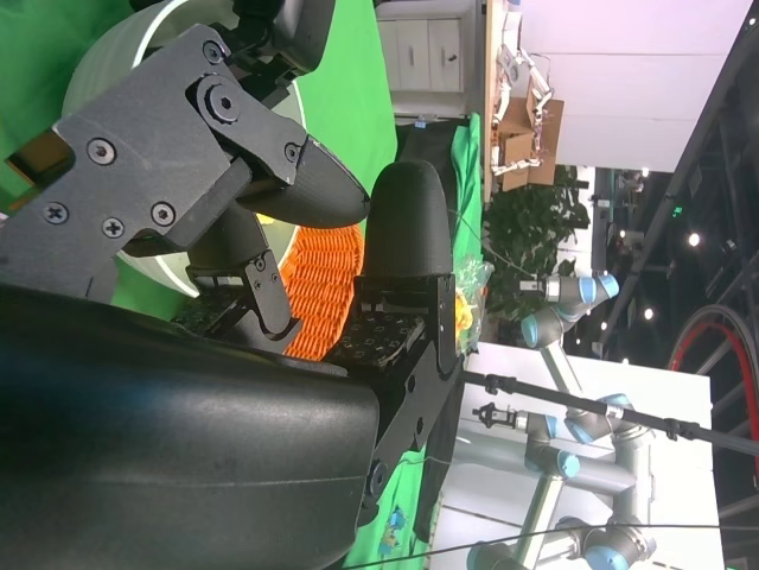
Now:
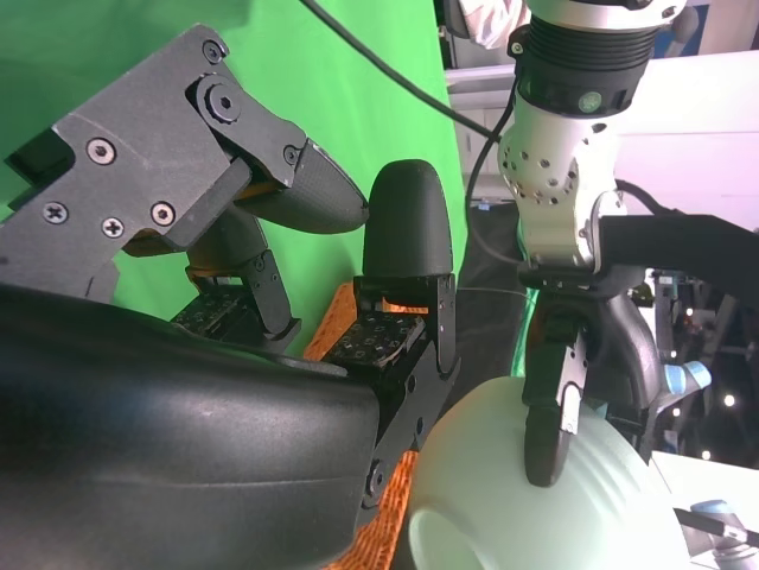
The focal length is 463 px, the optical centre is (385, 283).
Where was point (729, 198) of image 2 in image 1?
[660, 122]
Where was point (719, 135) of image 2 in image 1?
[655, 57]
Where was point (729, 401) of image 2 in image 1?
[648, 315]
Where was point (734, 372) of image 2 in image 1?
[655, 289]
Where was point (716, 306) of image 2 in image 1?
[646, 228]
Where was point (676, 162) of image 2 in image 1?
[614, 83]
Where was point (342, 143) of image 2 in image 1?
hidden
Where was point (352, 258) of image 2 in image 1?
hidden
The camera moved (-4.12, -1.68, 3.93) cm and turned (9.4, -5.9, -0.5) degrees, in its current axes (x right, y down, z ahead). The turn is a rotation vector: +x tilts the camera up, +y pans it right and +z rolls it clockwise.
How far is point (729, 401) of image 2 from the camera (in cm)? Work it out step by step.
Same point in image 1: (648, 315)
Lens distortion: small
With the camera's turn undone = (648, 315) rotated by (-9.4, 5.9, 0.5) degrees = (723, 401)
Parallax in x = 723 - 729 = -6 px, too small to triangulate
Depth by eye ≈ 449.1 cm
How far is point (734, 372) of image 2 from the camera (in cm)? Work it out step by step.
Same point in image 1: (655, 289)
Lens distortion: small
With the camera's turn undone = (655, 289) rotated by (-9.4, 5.9, 0.5) degrees = (728, 372)
Parallax in x = 728 - 734 = -6 px, too small to triangulate
Depth by eye ≈ 446.6 cm
